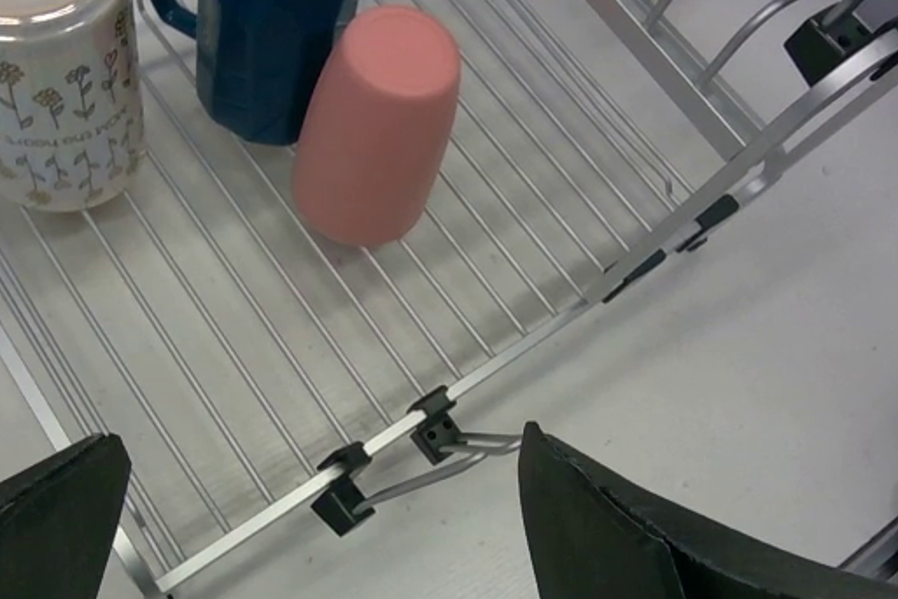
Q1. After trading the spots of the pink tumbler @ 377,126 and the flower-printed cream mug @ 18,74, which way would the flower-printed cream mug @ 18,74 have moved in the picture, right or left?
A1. right

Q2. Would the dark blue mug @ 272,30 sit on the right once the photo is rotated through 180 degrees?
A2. yes

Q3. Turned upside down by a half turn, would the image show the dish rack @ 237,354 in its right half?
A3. yes

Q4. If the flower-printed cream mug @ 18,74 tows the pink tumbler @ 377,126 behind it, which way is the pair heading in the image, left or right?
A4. left

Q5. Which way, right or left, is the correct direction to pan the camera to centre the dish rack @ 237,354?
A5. left

